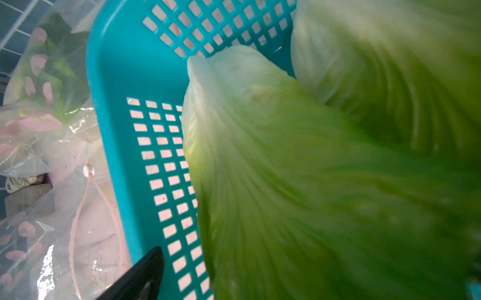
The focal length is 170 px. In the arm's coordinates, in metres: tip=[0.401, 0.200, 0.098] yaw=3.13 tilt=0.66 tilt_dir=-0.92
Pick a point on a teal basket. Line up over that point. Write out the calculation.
Teal basket: at (146, 35)
Going straight down, the gripper lands at: (279, 213)
Gap right in the picture ≈ -0.073 m
Gap up in the picture ≈ 0.131 m
Picture right, in the arm's axes = (cos(yaw), sin(yaw)) = (cos(3.13), sin(3.13)) = (-1.000, 0.012)
Picture up, in the arm's axes = (-sin(yaw), cos(yaw)) = (-0.012, -1.000)
Move = gap right · picture right + gap up · picture up = -0.073 · (-1.000, 0.012) + 0.131 · (-0.012, -1.000) = (0.071, -0.132) m
Target = tip + move = (0.401, 0.200) + (0.071, -0.132) = (0.472, 0.068) m
Distance to move = √(0.071² + (-0.132)²) = 0.150 m
Lined up to begin with (within 0.02 m)? 0.150 ≥ 0.02, so no
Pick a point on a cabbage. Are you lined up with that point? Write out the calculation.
Cabbage: at (386, 58)
Going straight down, the gripper lands at: (279, 213)
Gap right in the picture ≈ 0.065 m
Gap up in the picture ≈ 0.087 m
Picture right, in the arm's axes = (cos(yaw), sin(yaw)) = (cos(3.13), sin(3.13)) = (-1.000, 0.012)
Picture up, in the arm's axes = (-sin(yaw), cos(yaw)) = (-0.012, -1.000)
Move = gap right · picture right + gap up · picture up = 0.065 · (-1.000, 0.012) + 0.087 · (-0.012, -1.000) = (-0.066, -0.086) m
Target = tip + move = (0.401, 0.200) + (-0.066, -0.086) = (0.335, 0.114) m
Distance to move = √((-0.066)² + (-0.086)²) = 0.108 m
Lined up (within 0.02 m)? 0.108 ≥ 0.02, so no
